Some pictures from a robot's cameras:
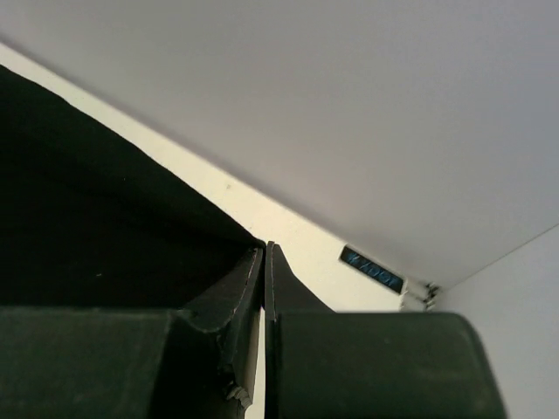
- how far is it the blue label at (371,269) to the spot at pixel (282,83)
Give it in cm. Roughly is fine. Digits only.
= 31
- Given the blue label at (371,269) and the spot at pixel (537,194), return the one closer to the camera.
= spot at pixel (537,194)
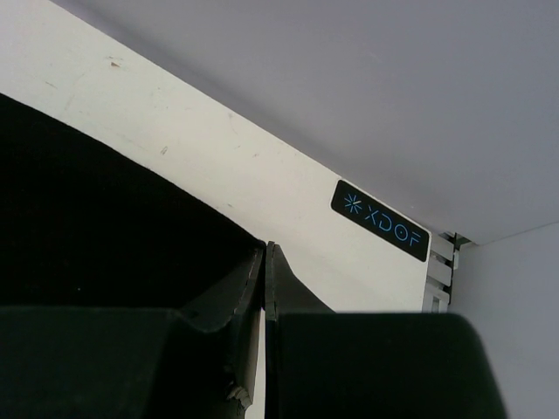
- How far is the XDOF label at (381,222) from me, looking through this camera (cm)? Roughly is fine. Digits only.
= 32
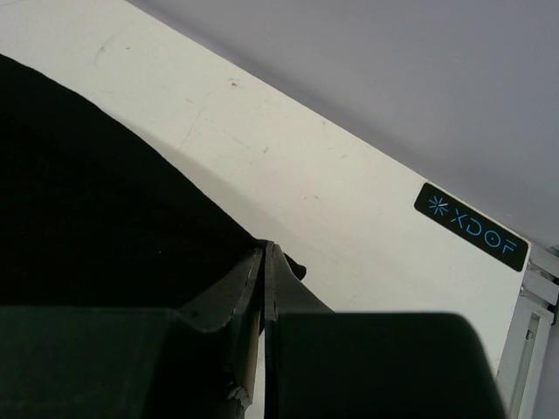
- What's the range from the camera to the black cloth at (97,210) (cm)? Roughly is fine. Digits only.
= 24
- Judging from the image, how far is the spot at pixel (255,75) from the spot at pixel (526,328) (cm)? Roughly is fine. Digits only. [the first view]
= 42
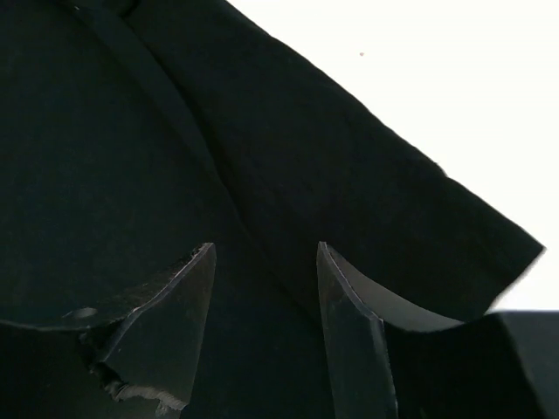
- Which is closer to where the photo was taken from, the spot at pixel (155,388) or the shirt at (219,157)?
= spot at pixel (155,388)
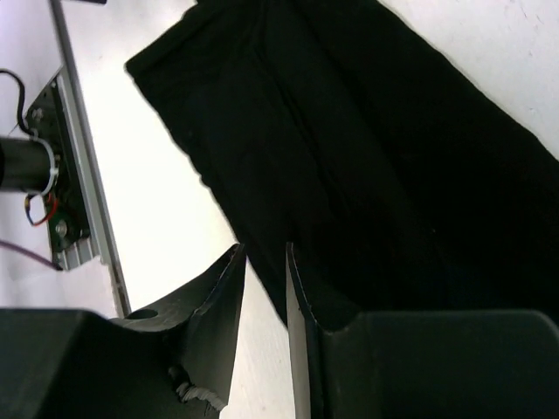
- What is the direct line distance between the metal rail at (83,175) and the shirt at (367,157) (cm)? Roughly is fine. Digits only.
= 34
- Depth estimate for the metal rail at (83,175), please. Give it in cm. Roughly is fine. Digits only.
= 38
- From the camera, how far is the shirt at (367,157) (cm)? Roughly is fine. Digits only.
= 18
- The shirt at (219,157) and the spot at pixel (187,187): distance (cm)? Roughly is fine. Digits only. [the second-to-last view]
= 4
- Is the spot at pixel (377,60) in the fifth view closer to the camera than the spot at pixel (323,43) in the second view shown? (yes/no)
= yes
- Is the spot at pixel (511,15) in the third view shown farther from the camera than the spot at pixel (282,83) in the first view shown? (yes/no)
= no
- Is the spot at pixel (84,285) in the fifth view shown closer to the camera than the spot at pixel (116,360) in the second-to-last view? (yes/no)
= no
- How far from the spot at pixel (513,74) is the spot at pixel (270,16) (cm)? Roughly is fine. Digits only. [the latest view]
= 14
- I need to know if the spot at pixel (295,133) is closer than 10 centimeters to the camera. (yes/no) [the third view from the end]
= no
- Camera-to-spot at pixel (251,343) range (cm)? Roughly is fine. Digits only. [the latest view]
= 26
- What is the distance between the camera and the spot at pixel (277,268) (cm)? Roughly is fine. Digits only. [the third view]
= 11
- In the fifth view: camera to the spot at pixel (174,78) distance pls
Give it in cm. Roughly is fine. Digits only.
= 27
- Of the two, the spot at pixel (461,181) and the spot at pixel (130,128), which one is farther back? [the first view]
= spot at pixel (130,128)
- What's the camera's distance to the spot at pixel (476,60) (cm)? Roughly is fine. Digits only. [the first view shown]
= 32
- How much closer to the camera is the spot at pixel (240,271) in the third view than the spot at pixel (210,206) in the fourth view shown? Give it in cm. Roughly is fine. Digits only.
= 17
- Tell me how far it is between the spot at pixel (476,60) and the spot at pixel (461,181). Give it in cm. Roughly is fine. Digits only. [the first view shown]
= 14
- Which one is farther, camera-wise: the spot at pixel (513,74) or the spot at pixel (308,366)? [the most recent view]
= spot at pixel (513,74)
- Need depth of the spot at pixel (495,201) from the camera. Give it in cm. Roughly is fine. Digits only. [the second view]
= 30
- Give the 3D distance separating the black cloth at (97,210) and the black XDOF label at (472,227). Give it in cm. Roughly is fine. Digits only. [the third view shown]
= 32
